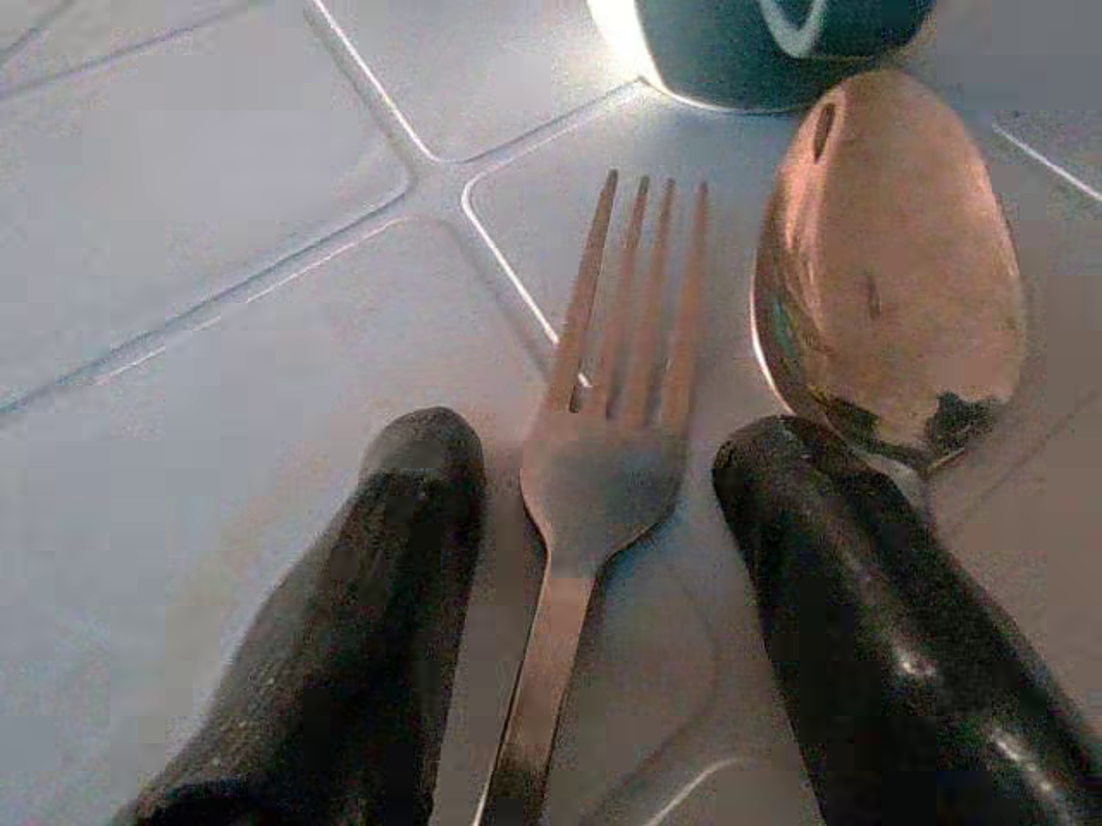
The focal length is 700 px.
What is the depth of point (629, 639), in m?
0.091
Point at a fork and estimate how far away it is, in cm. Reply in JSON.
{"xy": [594, 431], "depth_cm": 10.3}
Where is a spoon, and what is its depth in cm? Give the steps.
Position in the image: (889, 260)
Edge pixels: (777, 185), (1020, 374)
Size in pixels = √((1020 - 777)² + (374 - 185)²) = 308 px
Actual size ≈ 4.5 cm
Distance = focal length · actual size / size in pixels = 700 · 4.5 / 308 = 10.2 cm
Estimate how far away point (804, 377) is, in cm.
10.1
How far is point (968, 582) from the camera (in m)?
0.063
